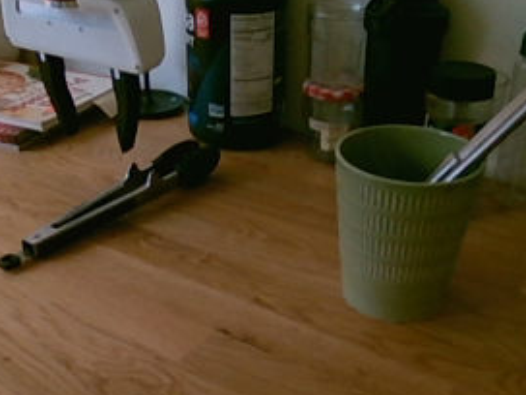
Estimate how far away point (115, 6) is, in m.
0.690
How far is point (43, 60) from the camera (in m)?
0.811
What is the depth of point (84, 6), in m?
0.724
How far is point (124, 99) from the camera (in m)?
0.770
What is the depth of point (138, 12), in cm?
69.8
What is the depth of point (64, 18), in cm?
75.2
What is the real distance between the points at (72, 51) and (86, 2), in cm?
6.6
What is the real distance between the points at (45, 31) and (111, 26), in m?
0.095
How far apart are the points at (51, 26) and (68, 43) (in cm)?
2.6
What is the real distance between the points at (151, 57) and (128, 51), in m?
0.022
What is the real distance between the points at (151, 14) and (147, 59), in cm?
4.1
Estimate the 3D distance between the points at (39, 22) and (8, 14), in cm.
4.7
